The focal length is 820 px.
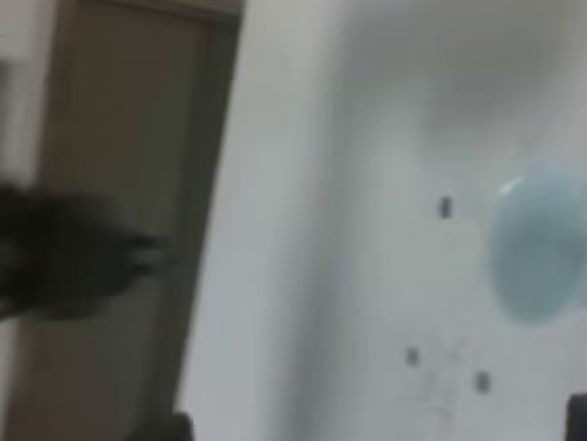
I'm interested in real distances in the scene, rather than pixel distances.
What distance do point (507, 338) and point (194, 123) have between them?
3.880 feet

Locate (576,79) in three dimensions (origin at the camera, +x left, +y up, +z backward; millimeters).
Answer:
(-112, 56, -321)

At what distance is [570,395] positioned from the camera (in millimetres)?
303

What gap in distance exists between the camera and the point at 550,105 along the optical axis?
0.334 meters

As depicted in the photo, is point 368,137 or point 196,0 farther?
point 196,0

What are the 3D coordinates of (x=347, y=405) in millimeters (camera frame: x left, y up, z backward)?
(-32, -109, -479)

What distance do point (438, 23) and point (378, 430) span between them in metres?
0.219

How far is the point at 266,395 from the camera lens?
0.598m

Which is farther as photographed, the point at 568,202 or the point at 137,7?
the point at 137,7

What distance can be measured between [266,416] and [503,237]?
1.141 ft

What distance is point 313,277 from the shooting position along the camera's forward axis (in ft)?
1.787

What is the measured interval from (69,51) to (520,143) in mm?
1136

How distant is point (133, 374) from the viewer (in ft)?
4.835

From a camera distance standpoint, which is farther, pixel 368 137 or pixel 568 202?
pixel 368 137

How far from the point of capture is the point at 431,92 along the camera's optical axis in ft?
1.395

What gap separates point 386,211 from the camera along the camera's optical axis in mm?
459

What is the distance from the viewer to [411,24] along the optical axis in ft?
1.491

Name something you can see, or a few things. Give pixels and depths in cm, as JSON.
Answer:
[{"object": "cup", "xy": [546, 244], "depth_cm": 28.5}]
